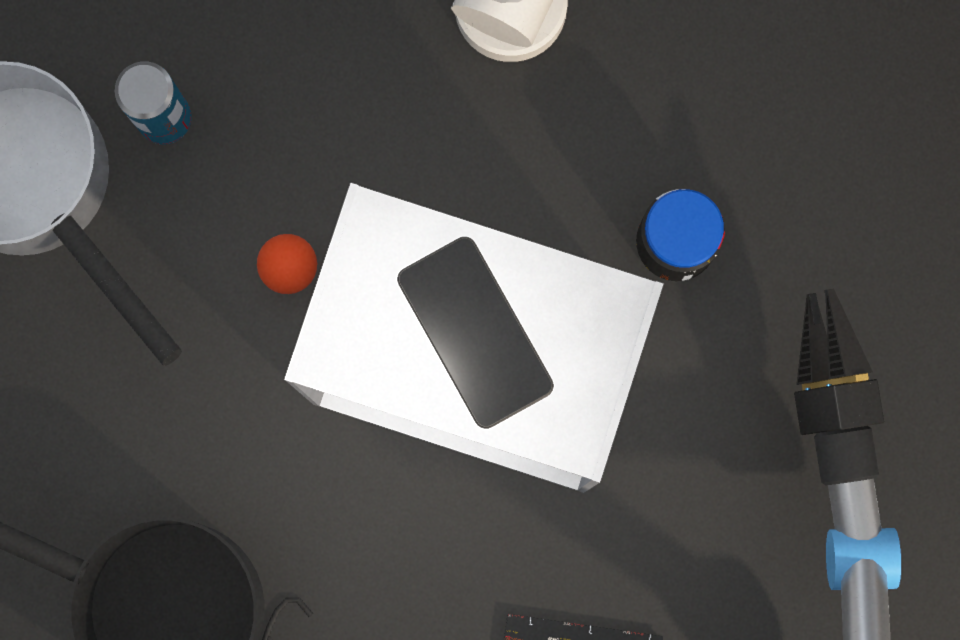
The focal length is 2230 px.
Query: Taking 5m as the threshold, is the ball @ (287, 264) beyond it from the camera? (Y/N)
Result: N
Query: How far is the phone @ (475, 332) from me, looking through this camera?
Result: 1.81m
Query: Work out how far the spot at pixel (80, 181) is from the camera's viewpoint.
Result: 2.14m
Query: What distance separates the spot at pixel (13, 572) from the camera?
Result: 2.10m
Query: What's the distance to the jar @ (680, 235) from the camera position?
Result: 2.04m
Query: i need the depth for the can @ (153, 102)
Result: 2.01m
